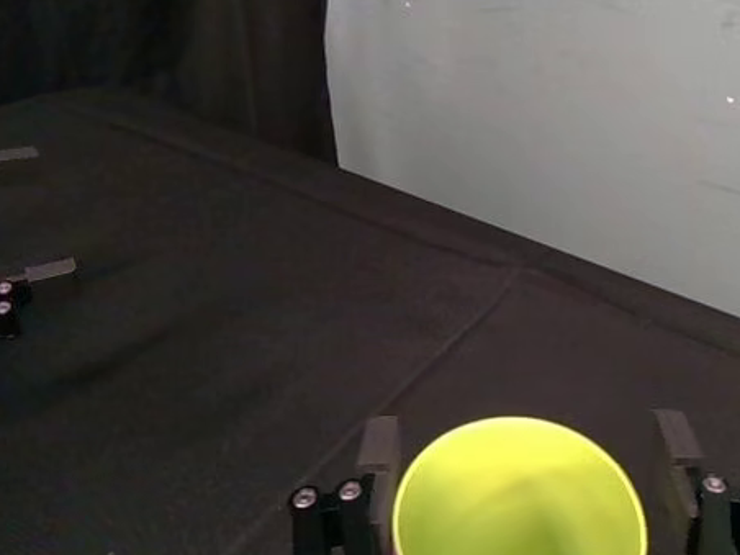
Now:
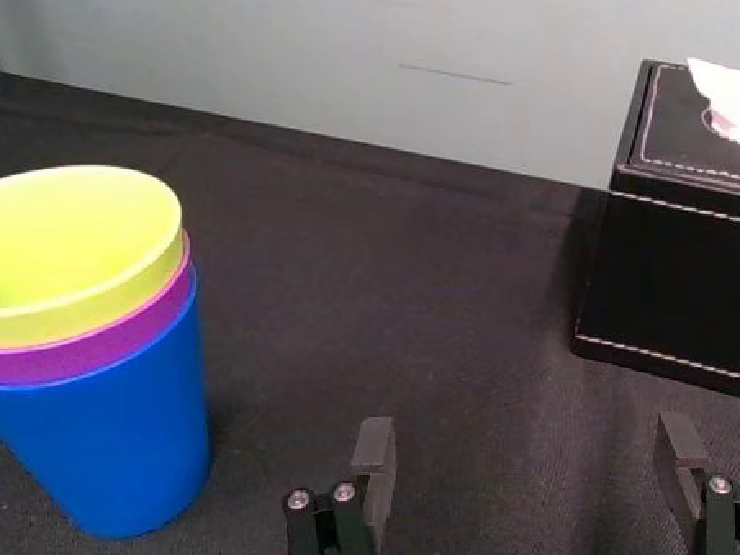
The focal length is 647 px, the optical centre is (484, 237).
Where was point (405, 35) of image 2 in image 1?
[713, 153]
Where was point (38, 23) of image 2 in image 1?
[367, 103]
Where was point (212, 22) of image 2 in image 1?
[517, 118]
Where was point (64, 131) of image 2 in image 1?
[410, 248]
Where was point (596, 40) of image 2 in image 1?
out of view
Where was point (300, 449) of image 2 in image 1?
out of view
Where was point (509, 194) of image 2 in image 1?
out of view
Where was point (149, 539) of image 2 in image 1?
out of view
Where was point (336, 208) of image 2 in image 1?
[669, 385]
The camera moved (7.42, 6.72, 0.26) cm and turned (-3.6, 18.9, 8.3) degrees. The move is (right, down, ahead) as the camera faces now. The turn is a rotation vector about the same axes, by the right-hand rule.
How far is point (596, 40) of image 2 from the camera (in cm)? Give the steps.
Same point in image 1: out of view, so can't triangulate
Depth ≈ 60.9 cm
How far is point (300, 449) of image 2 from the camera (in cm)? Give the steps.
Same point in image 1: out of view, so can't triangulate
Depth ≈ 23.6 cm
